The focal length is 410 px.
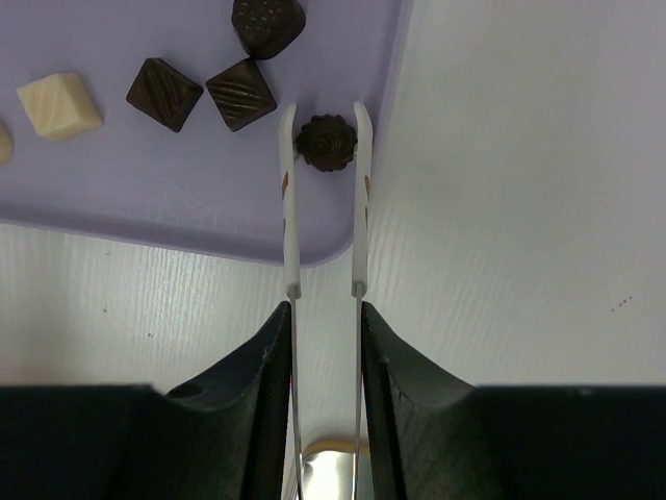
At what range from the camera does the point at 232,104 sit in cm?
19.3

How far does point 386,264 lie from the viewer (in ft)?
0.760

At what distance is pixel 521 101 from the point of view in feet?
0.691

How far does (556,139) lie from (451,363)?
141 millimetres

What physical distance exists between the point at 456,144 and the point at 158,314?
19.2cm

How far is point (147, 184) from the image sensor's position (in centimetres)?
21.5

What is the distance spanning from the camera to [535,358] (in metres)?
0.251

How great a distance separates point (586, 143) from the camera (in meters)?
0.217

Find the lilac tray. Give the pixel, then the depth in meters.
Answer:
(157,199), 0.217 meters

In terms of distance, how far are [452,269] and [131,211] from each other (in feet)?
0.593

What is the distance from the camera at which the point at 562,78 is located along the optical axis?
0.208 metres

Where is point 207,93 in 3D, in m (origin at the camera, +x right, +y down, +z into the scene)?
(-0.062, -0.080, 0.204)

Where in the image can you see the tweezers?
(359, 208)

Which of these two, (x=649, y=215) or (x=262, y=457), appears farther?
(x=649, y=215)

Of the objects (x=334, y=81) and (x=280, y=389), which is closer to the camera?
(x=280, y=389)

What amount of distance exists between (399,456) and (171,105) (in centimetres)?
18.6

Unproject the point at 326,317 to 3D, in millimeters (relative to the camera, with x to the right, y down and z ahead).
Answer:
(-3, 39, 239)

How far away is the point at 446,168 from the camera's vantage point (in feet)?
0.717

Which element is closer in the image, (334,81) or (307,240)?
(334,81)
